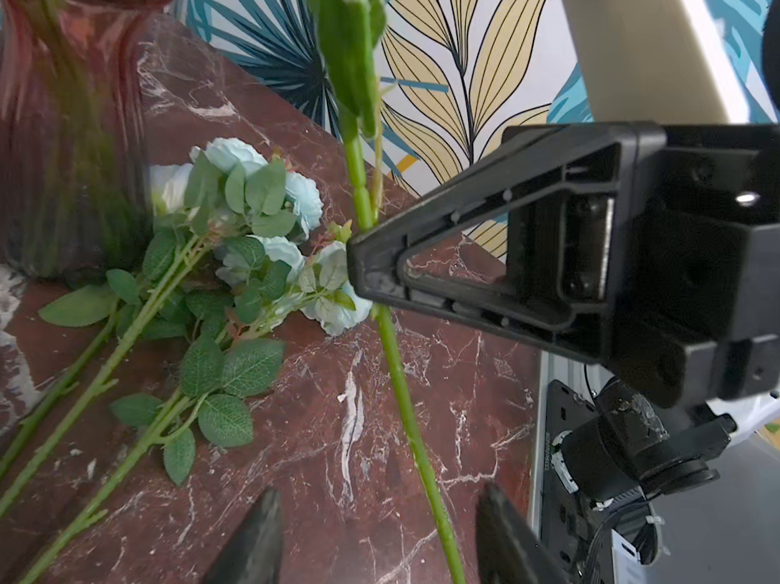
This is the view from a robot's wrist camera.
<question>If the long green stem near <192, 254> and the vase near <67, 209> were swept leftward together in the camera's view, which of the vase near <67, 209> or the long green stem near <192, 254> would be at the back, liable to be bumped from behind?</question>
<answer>the long green stem</answer>
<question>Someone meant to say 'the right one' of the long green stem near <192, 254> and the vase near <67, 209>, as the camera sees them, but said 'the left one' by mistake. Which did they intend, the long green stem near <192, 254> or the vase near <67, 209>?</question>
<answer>the long green stem</answer>
